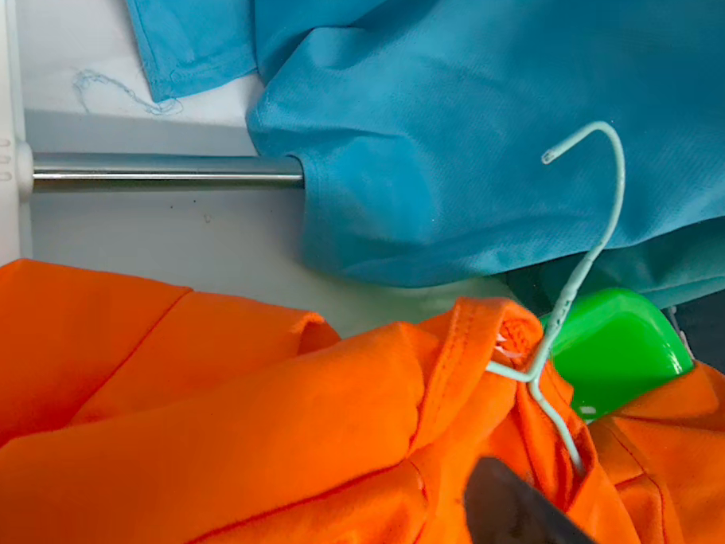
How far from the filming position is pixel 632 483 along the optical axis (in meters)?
0.333

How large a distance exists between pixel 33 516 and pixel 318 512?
0.216 feet

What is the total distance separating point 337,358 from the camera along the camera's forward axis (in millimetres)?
152

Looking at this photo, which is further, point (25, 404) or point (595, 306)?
point (595, 306)

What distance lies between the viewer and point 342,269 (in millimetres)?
300

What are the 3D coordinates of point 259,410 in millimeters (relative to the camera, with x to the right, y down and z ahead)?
(-25, 30, 131)

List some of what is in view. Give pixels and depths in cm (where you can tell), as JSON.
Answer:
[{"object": "orange t-shirt", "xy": [153, 385], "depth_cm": 13.4}, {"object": "green tray", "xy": [609, 350], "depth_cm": 36.8}, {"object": "hanger", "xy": [559, 311]}]

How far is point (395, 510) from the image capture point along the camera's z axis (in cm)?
15.6

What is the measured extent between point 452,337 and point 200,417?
0.087 metres

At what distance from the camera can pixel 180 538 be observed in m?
0.114

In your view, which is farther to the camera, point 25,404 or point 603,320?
point 603,320

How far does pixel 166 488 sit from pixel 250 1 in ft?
0.830

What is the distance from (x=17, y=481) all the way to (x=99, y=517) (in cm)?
1.8

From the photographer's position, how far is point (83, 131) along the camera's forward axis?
220 millimetres

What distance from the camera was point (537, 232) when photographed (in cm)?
30.2

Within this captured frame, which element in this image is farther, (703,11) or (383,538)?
(703,11)

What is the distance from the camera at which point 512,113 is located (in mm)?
306

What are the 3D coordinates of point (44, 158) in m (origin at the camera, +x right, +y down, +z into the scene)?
(-0.117, -0.038, 0.173)
